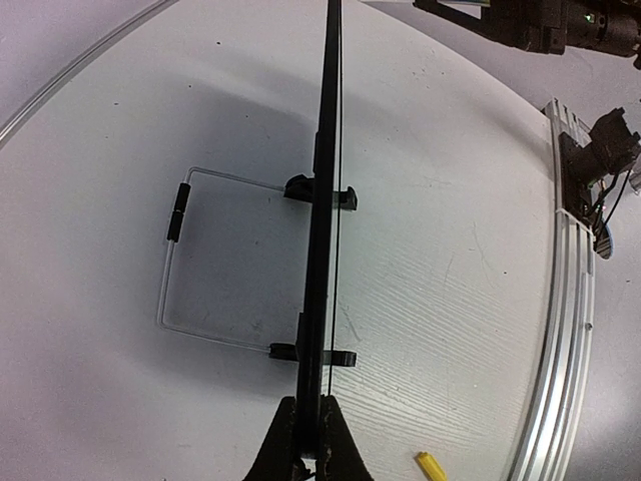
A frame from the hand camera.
Of the yellow cap at (431, 466) and the whiteboard at (323, 200), the one nearer the lens is the whiteboard.
The photo places the spot at (399, 88) at a depth of 46 centimetres.
Depth-wise, of the spot at (175, 83) and the spot at (170, 344), the nearer is the spot at (170, 344).
